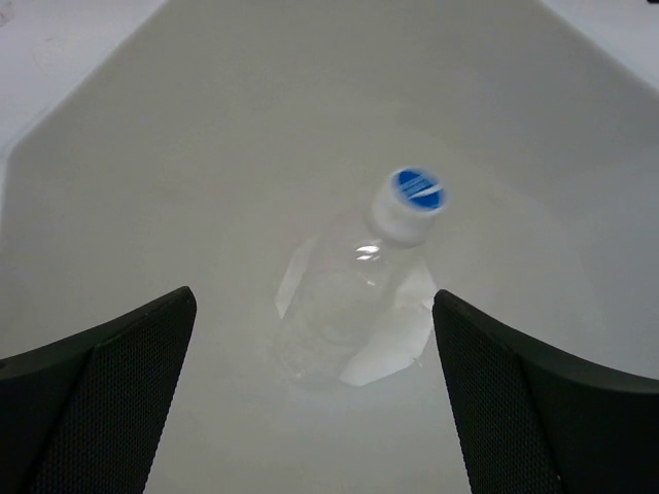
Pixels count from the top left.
Give me the direct distance from the point at <232, 240> to the point at <451, 180>. (Unit: cm)
Answer:
23.1 centimeters
Depth check: is the point at <232, 240> in front of the point at <99, 462> from the camera's point of view?
Answer:
Nope
Give the depth of the point at <428, 430> relative to the camera. (Unit: cm)
Answer:
37.4 centimeters
What's the as-the-crow-flies distance from the point at <309, 397> to the point at <374, 468> (cm)?
Answer:
8.8 centimeters
